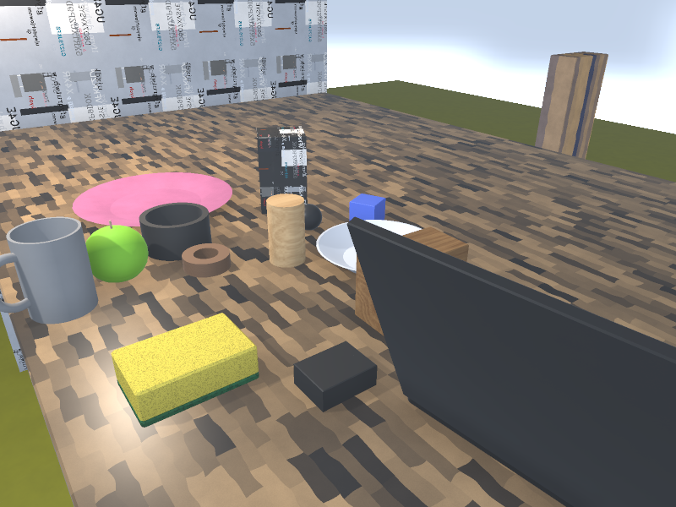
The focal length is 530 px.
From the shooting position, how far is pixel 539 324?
0.27 meters

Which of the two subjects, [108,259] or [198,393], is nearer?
[198,393]

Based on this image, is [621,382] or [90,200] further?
[90,200]

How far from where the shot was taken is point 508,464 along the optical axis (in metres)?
0.41

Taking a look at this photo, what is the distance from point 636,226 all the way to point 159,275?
0.71m

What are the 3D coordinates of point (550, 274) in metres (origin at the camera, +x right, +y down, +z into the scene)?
(0.274, 0.027, 0.687)

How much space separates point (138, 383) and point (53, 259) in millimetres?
197

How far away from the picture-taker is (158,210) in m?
0.75

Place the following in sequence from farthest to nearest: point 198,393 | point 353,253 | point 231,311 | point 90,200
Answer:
1. point 90,200
2. point 353,253
3. point 231,311
4. point 198,393

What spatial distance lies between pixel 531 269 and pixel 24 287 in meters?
0.60

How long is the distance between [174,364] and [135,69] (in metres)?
1.24

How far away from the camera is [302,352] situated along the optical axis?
53.5 centimetres

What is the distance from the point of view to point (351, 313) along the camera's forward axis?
0.60m

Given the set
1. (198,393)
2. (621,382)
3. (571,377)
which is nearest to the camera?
(621,382)

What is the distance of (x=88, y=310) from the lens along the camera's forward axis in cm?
59.5

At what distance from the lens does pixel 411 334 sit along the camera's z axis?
379 millimetres

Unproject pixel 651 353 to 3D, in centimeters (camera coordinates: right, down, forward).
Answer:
(13.1, 4.2, 22.3)

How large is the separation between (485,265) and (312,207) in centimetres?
26.0

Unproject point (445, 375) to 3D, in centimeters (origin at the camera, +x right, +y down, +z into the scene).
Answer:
(7.7, 8.8, 38.3)

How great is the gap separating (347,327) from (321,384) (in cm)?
12.6

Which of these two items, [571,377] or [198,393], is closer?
[571,377]

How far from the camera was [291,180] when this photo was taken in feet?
2.76

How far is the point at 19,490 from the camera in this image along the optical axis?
3.968 feet
